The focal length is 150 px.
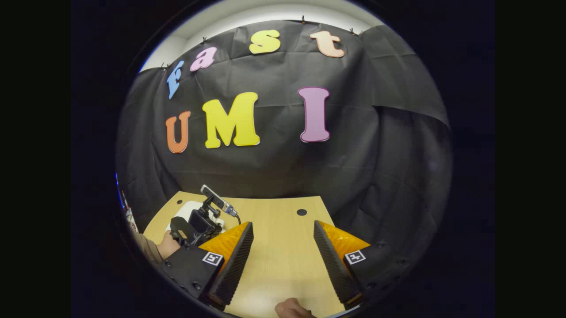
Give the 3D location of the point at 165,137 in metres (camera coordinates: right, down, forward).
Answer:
(-0.806, -0.283, 0.756)

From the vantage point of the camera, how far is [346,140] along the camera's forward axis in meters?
0.730

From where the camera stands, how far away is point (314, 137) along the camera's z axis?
704 mm

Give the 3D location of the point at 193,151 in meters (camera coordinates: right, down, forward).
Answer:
(-0.537, -0.151, 0.785)

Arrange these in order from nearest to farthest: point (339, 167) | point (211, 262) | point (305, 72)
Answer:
point (211, 262) → point (305, 72) → point (339, 167)

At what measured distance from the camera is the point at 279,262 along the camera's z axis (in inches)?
17.76

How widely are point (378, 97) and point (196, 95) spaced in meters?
1.103

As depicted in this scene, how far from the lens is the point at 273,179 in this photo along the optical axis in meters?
0.820

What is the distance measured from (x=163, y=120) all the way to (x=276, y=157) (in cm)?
86.4

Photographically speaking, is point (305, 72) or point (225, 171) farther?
point (225, 171)

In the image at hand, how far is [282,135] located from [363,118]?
0.486 m

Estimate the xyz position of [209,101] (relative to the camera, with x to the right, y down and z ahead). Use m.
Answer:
(-0.399, -0.459, 0.664)

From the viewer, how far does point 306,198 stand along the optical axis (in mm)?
888

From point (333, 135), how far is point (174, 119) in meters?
0.992

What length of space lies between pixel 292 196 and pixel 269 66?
867 mm

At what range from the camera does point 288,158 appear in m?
0.755

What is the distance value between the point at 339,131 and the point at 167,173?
3.987 ft

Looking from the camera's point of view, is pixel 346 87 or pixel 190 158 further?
pixel 190 158

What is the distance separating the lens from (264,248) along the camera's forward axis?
0.520 meters

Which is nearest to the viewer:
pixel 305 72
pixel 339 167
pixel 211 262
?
pixel 211 262

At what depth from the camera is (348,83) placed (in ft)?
1.972

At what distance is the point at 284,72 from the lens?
0.585m
